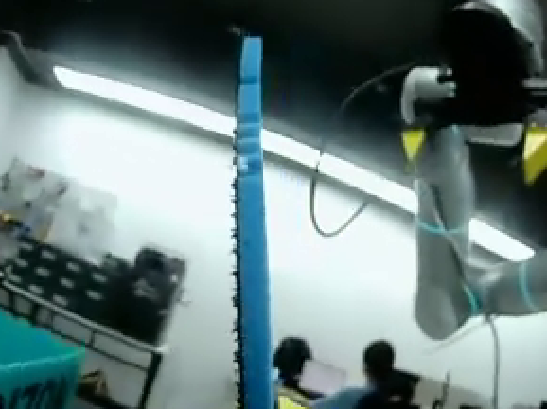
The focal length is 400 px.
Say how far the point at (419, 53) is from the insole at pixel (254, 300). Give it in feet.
10.2 ft
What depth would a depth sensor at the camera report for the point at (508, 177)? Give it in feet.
11.3 ft
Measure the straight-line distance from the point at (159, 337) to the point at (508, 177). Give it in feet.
11.3 ft
